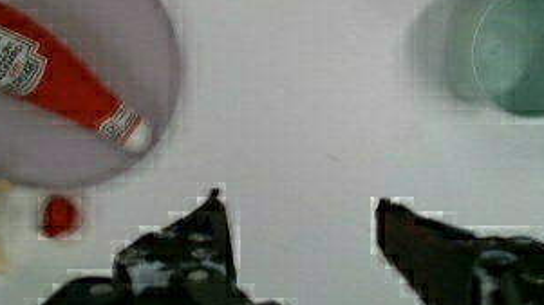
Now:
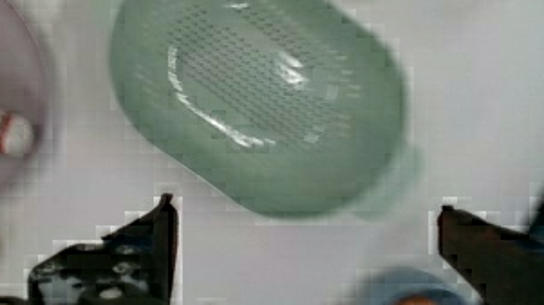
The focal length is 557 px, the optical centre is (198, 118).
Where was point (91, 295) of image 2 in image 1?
on the gripper
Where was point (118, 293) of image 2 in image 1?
on the gripper
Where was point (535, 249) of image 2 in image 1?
on the gripper
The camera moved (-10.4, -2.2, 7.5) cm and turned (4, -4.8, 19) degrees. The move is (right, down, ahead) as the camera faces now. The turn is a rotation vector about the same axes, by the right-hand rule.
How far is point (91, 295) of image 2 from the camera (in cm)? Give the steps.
Same point in image 1: it moves with the camera, so can't triangulate
Depth ≈ 10.3 cm
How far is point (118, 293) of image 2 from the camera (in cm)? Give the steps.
Same point in image 1: it moves with the camera, so can't triangulate
Depth ≈ 10.2 cm
